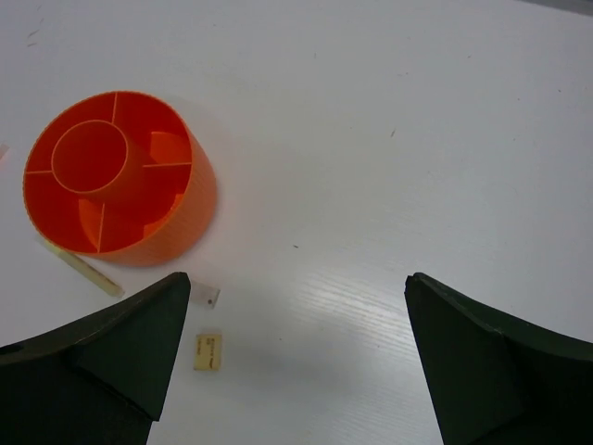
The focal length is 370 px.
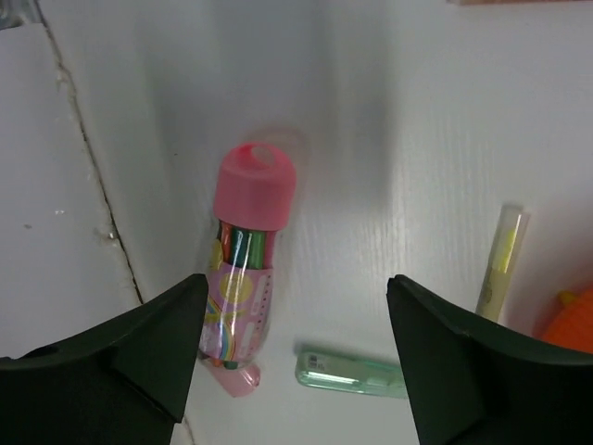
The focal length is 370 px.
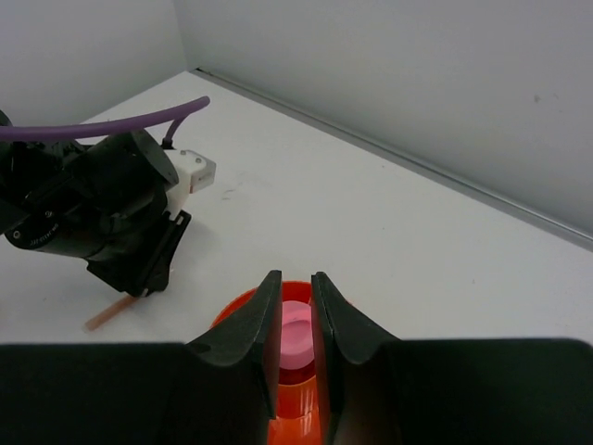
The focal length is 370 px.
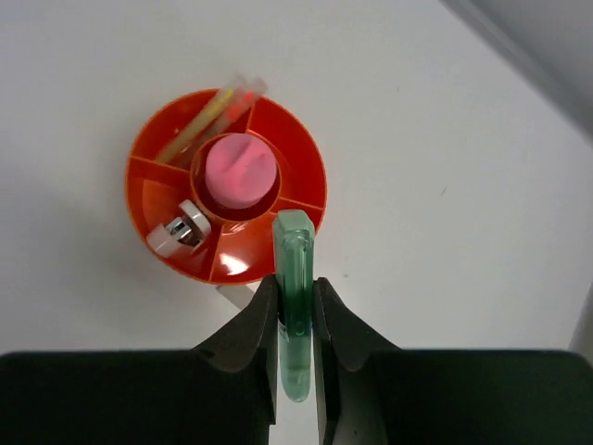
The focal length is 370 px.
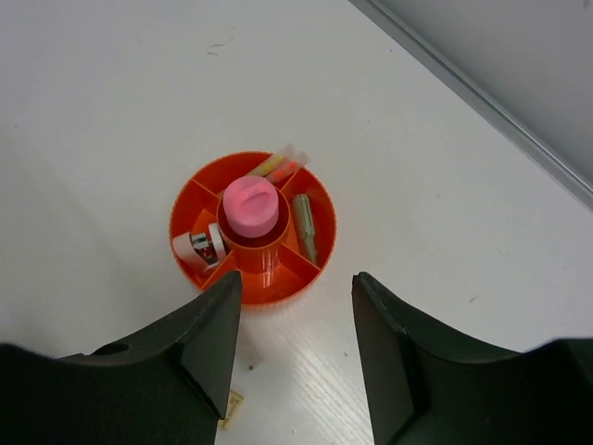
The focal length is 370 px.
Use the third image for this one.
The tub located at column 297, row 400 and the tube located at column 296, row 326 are 82 mm apart.
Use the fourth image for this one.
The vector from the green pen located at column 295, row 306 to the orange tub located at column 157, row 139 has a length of 200 mm.
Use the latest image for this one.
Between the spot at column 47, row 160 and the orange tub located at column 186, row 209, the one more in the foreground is the orange tub located at column 186, row 209.
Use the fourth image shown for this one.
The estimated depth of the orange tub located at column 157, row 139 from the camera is 273 mm.
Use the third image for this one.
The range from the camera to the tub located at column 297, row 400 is 289 mm.
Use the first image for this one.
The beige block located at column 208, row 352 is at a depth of 342 mm.
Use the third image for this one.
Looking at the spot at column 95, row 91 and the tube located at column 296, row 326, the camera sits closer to the tube located at column 296, row 326.
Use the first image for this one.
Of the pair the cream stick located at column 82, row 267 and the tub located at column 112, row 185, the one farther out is the cream stick.
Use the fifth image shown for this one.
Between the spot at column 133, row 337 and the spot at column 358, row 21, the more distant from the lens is the spot at column 358, row 21.
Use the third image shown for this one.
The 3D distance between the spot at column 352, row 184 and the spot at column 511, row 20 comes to 297 mm.
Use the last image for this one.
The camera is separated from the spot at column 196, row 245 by 321 mm.
